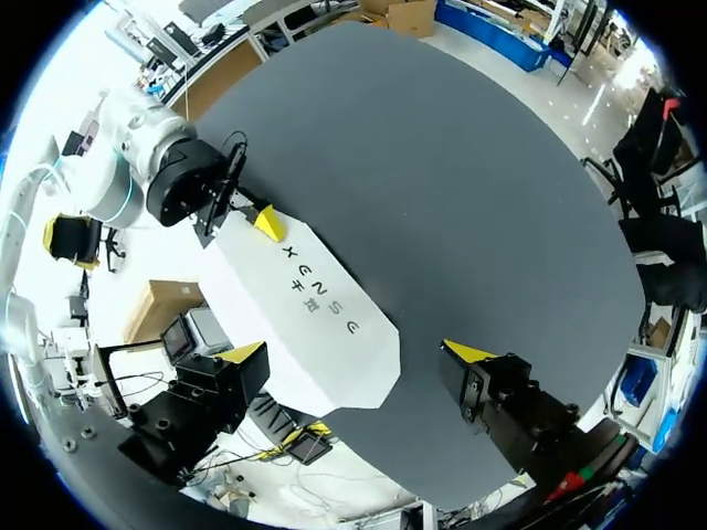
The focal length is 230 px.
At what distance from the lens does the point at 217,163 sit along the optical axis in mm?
205

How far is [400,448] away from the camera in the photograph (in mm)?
290

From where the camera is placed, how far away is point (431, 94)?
0.341 meters

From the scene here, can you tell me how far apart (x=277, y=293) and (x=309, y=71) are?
0.527 meters

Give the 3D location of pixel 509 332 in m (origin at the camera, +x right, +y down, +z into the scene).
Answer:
(0.229, 0.100, 0.282)

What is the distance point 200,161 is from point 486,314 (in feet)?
1.340

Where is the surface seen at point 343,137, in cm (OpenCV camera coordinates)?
(-2.3, -22.2, 36.0)

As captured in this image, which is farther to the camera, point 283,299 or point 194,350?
point 194,350

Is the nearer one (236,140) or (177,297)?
(236,140)

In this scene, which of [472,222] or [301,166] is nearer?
[472,222]

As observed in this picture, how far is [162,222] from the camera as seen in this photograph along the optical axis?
17.1 centimetres

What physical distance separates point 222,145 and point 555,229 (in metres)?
0.675

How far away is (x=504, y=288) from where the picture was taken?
29.1cm

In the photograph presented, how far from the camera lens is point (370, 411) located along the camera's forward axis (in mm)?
306

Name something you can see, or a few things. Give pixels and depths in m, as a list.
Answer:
- box (333,352): 0.194 m

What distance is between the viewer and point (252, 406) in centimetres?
87.8

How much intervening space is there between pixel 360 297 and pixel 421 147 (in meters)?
0.258

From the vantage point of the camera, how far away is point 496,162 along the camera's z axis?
30.9 cm
